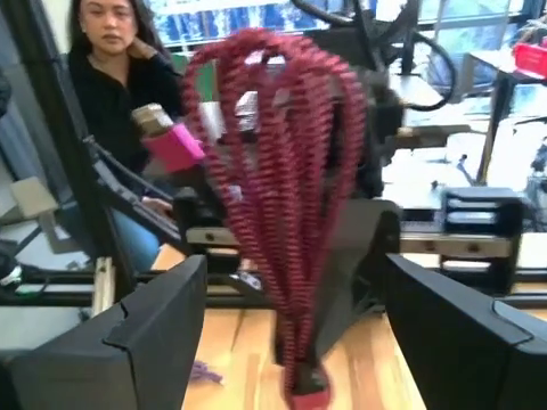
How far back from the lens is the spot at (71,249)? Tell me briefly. The spot at (71,249) sits about 144.3 centimeters away.
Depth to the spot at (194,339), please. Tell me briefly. Its depth is about 9.2 centimeters.
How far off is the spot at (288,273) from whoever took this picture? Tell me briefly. Approximately 11.8 centimeters.
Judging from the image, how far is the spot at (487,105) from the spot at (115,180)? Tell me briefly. Best guess: 270.8 centimeters.
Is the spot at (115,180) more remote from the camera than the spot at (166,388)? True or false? true
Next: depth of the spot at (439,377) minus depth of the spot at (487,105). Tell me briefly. Looks like -245.5 centimeters.
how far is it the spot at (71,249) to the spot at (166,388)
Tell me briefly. The distance is about 158.4 centimeters.
